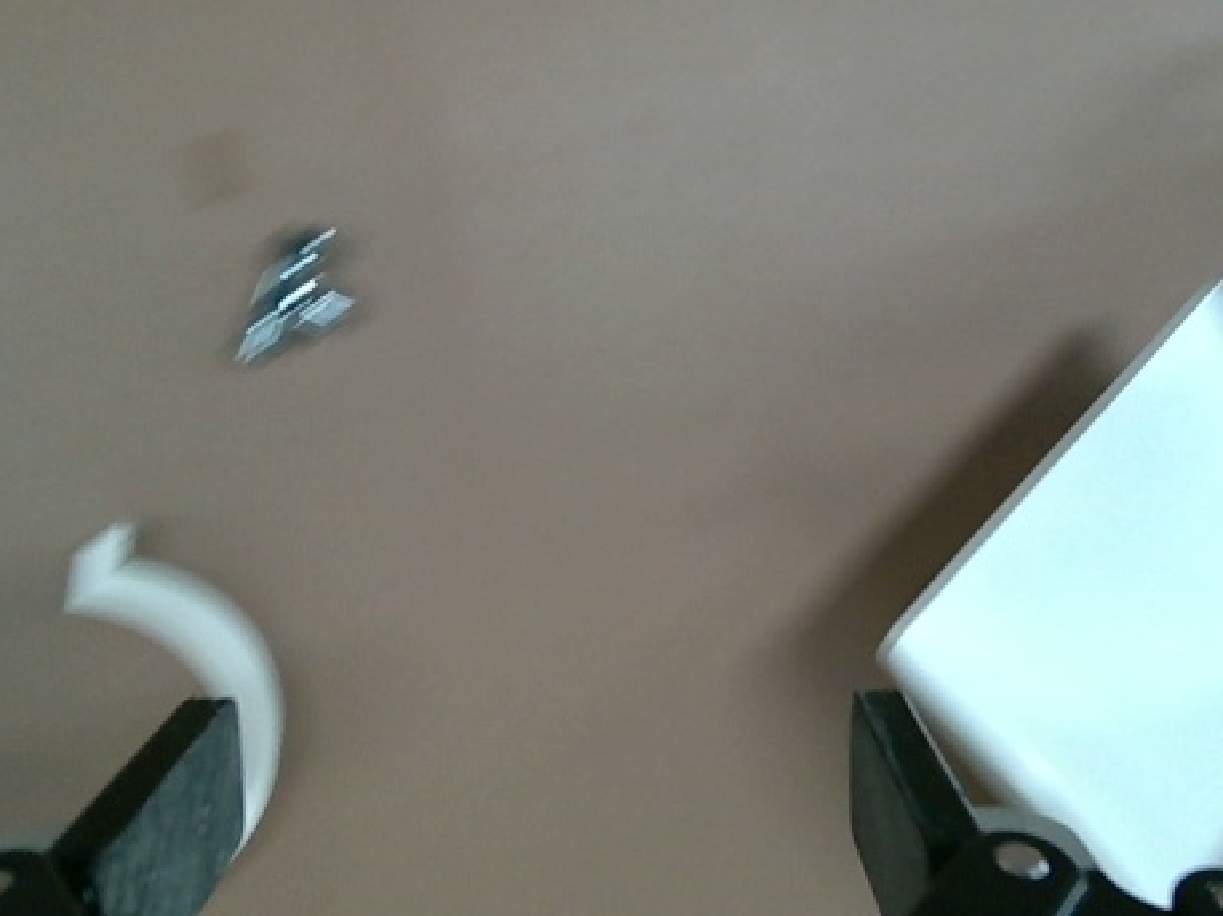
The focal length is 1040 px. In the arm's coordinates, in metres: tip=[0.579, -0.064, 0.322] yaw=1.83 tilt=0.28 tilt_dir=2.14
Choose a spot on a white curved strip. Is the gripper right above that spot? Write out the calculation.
White curved strip: at (148, 596)
Going straight down, the gripper lands at: (411, 459)
Error right in the picture ≈ -0.115 m
Error up in the picture ≈ -0.053 m
Picture right, in the arm's axes = (cos(yaw), sin(yaw)) = (cos(1.83), sin(1.83)) = (-0.256, 0.967)
Picture up, in the arm's axes = (-sin(yaw), cos(yaw)) = (-0.967, -0.256)
Move = error right × picture right + error up × picture up = -0.115 × (-0.256, 0.967) + (-0.053) × (-0.967, -0.256) = (0.081, -0.098) m
Target = tip + move = (0.579, -0.064) + (0.081, -0.098) = (0.660, -0.162) m
Distance to move = √(0.081² + (-0.098)²) = 0.127 m
Lined up (within 0.02 m)? 0.127 ≥ 0.02, so no
